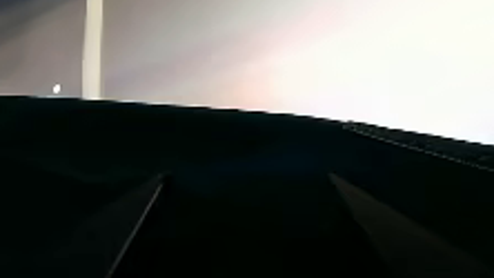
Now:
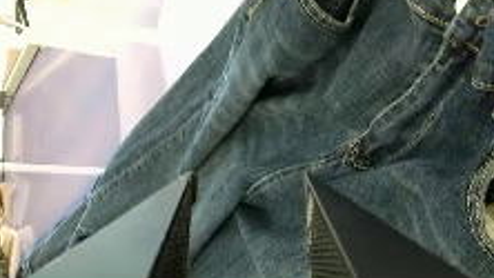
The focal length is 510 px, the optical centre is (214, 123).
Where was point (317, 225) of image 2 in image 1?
on the gripper
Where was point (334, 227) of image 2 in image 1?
on the gripper
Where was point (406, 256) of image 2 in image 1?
on the gripper
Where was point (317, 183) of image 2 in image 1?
on the gripper
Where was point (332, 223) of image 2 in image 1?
on the gripper
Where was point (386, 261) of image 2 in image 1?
on the gripper
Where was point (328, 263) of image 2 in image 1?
on the gripper
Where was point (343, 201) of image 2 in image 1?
on the gripper
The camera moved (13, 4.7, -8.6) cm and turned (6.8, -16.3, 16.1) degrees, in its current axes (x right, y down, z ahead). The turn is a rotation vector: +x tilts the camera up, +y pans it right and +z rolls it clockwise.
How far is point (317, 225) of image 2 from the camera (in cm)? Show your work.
In image 1: it moves with the camera, so can't triangulate
Estimated depth ≈ 14.4 cm
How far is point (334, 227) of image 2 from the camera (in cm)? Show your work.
In image 1: it moves with the camera, so can't triangulate
Estimated depth ≈ 12.5 cm
